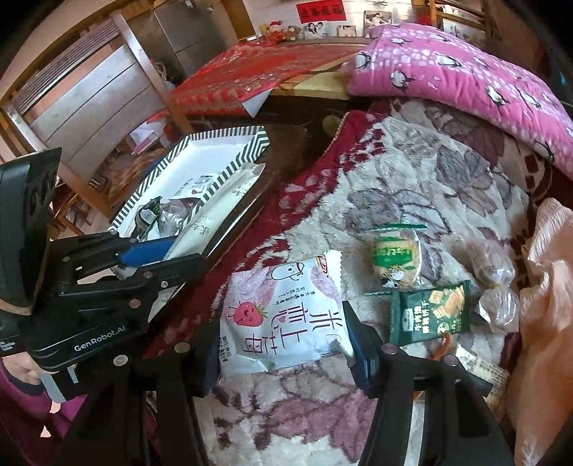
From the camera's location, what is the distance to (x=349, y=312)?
0.10 metres

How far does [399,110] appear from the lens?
327mm

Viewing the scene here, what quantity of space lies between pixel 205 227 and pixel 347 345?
11.8cm

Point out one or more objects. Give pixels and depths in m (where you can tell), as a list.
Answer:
- peach cloth (548, 287)
- striped box (222, 134): 0.394 m
- dark green packet (430, 312): 0.162 m
- cream packet (222, 204): 0.145 m
- pink penguin quilt (466, 72)
- round green packet (394, 258): 0.181 m

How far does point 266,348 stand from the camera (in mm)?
84

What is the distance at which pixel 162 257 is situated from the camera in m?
0.17

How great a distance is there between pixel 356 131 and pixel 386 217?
0.651ft

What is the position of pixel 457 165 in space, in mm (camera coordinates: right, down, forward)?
(271, -127, 242)

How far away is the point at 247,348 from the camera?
3.34 inches

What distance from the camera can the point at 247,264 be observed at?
0.27 metres

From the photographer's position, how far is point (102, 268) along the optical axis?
0.437 feet

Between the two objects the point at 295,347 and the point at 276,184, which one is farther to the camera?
the point at 276,184

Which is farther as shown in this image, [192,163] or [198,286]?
[192,163]

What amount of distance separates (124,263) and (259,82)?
27.72 inches

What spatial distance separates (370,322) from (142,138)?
204.5 cm

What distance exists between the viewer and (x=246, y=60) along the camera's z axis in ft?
3.27

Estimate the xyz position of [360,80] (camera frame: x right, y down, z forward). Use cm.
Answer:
(16.0, -34.2, 33.6)

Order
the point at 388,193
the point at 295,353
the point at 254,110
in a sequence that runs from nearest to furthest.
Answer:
1. the point at 295,353
2. the point at 388,193
3. the point at 254,110
